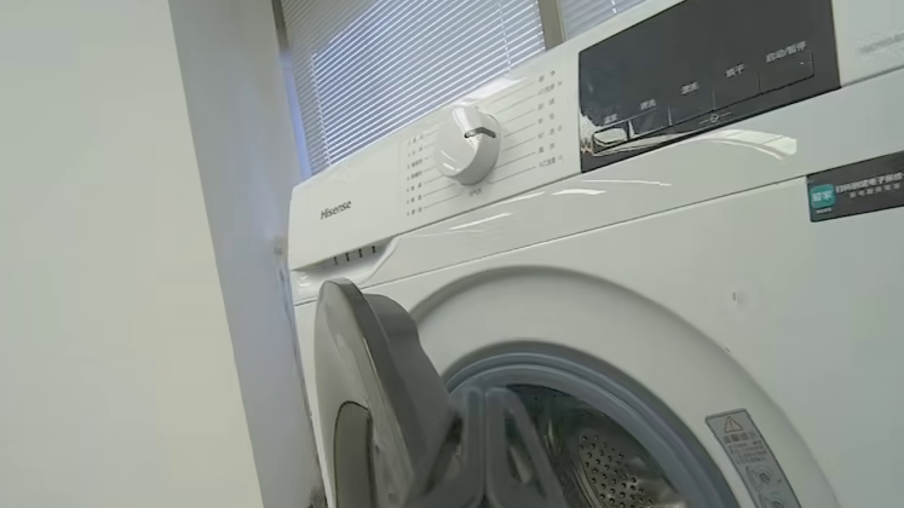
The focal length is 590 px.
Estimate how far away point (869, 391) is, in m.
0.286
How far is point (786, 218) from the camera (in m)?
0.278
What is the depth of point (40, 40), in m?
1.319
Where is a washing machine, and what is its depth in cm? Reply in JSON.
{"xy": [662, 241], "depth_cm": 31.7}
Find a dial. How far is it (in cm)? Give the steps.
Location: (468, 132)
Edge pixels: (451, 178), (483, 114)
Apparent span = sqrt((483 - 451)^2 + (178 - 114)^2) = 72 px
Physical span: about 4.5 cm
Depth = focal length * physical span / apparent span = 590 * 4.5 / 72 = 36.9 cm
